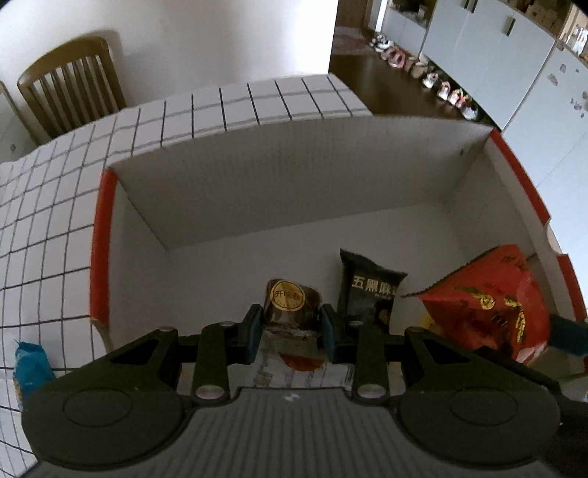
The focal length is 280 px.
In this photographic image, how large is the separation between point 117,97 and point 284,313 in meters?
0.941

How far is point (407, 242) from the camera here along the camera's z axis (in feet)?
0.766

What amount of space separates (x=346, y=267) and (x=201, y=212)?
0.364 ft

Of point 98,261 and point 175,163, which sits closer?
point 98,261

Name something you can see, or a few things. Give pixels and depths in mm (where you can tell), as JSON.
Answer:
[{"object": "wooden slat-back chair", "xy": [70, 85]}, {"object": "blue packet", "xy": [31, 368]}, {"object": "round gold label", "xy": [290, 305], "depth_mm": 144}]

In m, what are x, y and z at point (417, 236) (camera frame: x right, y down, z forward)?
(0.117, -0.009, 0.237)

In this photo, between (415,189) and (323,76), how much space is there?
0.788 ft

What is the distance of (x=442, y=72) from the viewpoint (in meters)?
1.591

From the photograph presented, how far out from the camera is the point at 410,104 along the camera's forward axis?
61.78 inches

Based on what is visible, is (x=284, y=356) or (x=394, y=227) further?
(x=394, y=227)

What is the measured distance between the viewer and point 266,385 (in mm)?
151

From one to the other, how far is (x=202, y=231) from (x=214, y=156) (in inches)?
3.03

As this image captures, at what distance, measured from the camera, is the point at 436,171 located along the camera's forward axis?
205 mm

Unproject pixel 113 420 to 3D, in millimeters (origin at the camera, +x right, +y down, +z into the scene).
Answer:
(-38, 37, 41)

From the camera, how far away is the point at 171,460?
35mm

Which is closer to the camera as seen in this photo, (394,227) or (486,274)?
(486,274)

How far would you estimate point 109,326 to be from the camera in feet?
0.324

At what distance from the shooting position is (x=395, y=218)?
243 mm
